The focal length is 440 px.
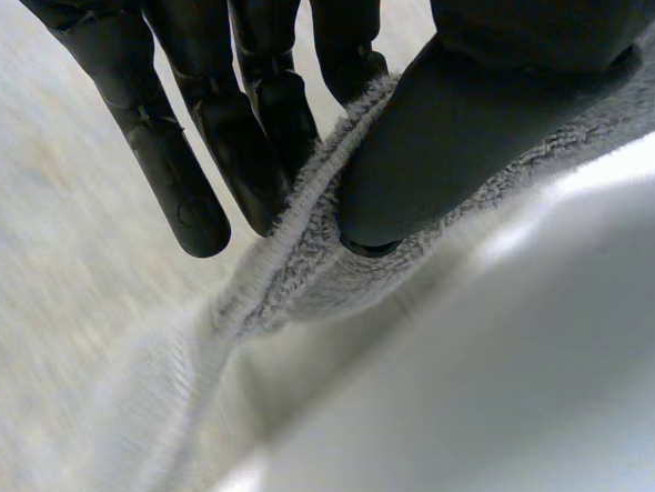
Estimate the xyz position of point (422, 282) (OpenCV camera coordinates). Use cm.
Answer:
(12.9, 5.0, 59.3)

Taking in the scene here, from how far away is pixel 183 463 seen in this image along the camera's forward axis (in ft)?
1.586

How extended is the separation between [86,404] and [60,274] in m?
0.140

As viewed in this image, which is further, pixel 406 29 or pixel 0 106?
pixel 406 29

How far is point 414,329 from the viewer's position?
1.804 ft

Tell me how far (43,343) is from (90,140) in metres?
0.222

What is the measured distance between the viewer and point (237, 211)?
518mm

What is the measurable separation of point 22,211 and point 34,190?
0.082ft

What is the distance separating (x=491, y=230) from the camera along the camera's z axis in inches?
25.04

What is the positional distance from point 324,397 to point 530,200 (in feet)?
1.406

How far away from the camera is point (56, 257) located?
0.458m

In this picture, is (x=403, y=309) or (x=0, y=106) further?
(x=403, y=309)

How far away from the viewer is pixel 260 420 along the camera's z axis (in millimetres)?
513

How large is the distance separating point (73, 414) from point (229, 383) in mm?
162

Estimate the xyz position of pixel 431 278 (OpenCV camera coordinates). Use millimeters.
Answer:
(142, 44, 598)

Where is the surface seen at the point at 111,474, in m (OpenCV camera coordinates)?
(-0.230, 0.244, 0.461)

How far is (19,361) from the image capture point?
0.442 meters

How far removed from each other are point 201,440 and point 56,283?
0.233 meters

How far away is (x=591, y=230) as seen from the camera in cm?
50.1

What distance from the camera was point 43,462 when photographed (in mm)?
443
